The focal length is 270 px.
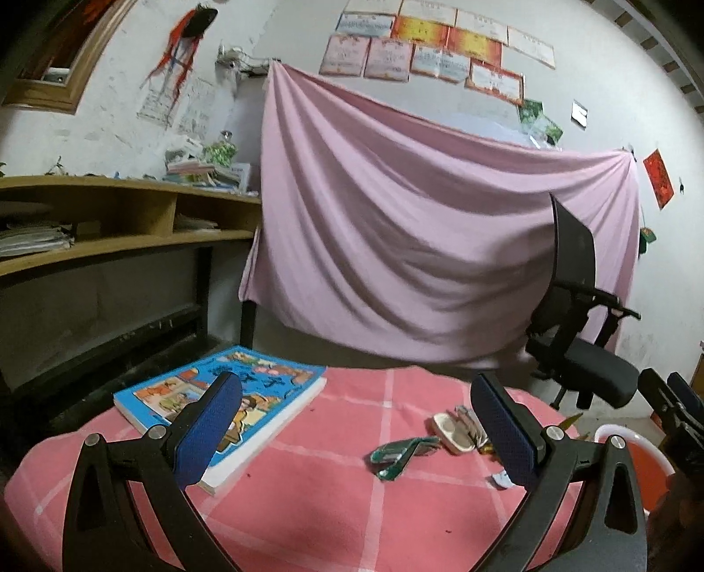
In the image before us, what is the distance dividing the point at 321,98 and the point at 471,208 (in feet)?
2.44

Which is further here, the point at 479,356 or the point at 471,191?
the point at 479,356

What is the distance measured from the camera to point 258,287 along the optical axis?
40.89 inches

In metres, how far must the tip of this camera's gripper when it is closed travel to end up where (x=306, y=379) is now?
0.18

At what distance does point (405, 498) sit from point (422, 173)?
3.296 ft

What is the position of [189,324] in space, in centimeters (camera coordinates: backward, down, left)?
(-115.0, 13.4, 80.2)

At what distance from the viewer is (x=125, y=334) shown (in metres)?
0.74

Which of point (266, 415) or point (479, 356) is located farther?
point (479, 356)

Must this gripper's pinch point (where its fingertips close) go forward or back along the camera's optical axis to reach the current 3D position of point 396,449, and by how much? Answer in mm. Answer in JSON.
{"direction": "forward", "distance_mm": 59}

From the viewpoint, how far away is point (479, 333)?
100.9 cm

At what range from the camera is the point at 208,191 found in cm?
63.8

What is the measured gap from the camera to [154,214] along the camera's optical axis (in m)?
0.54

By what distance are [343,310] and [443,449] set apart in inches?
32.33

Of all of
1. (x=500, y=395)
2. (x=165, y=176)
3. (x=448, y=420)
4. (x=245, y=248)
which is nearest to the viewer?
(x=500, y=395)

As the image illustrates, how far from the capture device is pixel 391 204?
0.94 metres

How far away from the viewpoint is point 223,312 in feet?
4.02

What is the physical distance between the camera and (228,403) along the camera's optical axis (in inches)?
3.62

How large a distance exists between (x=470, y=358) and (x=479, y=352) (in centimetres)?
4.7

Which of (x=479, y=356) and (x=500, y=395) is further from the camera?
(x=479, y=356)

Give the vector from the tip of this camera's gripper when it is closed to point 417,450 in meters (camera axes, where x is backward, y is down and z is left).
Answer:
(-0.063, 0.092, -0.053)

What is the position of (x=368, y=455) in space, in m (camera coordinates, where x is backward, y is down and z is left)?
(-0.204, 0.137, -0.013)

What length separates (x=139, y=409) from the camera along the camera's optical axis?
0.16m

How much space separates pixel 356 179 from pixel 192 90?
2.670 feet

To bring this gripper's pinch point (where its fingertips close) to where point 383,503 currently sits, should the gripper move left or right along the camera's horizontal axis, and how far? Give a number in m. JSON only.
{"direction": "right", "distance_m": 0.022}

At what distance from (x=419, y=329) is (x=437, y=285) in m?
0.18

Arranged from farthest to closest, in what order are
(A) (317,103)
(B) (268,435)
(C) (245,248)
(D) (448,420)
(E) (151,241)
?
(C) (245,248)
(A) (317,103)
(E) (151,241)
(D) (448,420)
(B) (268,435)

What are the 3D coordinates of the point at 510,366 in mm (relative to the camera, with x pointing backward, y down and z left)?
(-1032, 312, -702)
